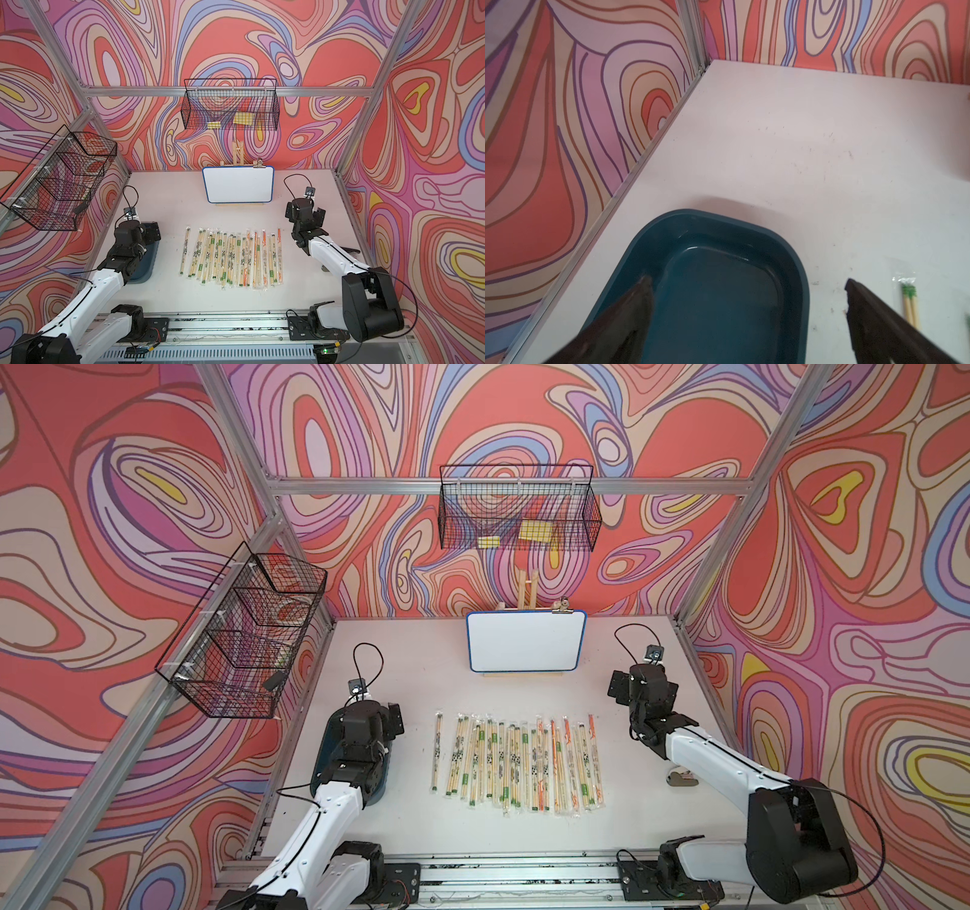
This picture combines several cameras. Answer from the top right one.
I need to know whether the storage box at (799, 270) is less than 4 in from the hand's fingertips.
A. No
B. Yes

B.

